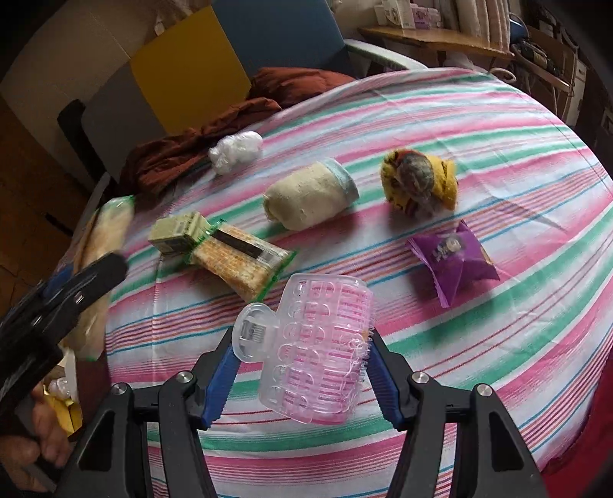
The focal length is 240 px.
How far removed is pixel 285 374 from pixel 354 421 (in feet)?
0.251

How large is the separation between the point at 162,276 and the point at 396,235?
0.247 m

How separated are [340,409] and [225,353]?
0.176 ft

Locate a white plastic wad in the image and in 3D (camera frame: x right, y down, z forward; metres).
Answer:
(235, 148), at (-0.084, -0.153, 0.266)

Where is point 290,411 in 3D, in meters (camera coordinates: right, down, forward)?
(-0.004, 0.060, 0.084)

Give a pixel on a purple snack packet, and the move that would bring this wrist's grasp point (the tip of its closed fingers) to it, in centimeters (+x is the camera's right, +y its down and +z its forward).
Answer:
(452, 260), offset (9.4, -4.1, -0.3)

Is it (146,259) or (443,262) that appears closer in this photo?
(443,262)

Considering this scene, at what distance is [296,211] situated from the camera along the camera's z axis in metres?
0.182

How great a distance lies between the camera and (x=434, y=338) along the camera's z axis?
136mm

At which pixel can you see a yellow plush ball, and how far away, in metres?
(420, 180), 0.149 metres

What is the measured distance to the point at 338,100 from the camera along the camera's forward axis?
0.300 m

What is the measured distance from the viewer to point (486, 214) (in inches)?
6.31

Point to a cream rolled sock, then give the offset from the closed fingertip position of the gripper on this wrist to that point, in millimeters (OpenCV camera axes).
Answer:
(310, 195), offset (7, -93, 49)

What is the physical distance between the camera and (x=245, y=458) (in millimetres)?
129

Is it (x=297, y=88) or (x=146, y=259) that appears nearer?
(x=146, y=259)

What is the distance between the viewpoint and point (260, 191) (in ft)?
0.827

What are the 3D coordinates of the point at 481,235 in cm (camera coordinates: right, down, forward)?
(15.2, -2.7, 15.4)

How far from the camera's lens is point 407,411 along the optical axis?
62 mm

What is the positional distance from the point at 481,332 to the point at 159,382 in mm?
275

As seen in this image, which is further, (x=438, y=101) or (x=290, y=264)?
(x=438, y=101)

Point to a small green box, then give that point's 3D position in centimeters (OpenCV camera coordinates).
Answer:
(180,231), at (-12.3, -3.7, 21.6)

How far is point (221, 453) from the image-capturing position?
13.4 cm

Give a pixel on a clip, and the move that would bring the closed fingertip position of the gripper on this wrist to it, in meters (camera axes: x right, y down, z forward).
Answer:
[322, 344], offset (0.007, -0.005, -0.037)
